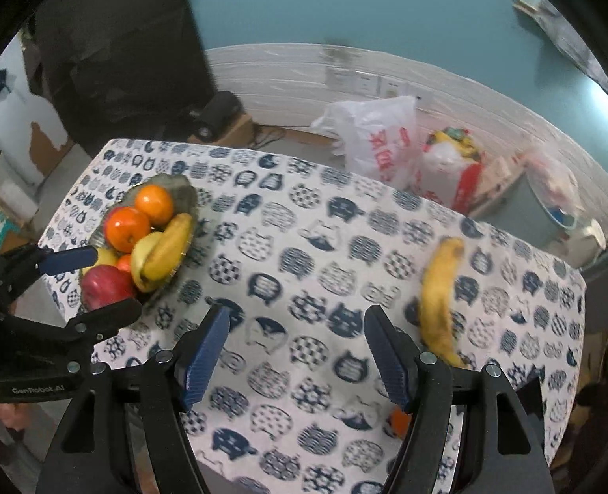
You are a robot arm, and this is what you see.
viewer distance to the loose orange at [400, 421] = 6.9 in
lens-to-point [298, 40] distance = 22.0 in
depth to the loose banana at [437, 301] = 8.9 in
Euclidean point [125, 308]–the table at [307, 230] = 8.7 in
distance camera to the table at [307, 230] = 11.7 in
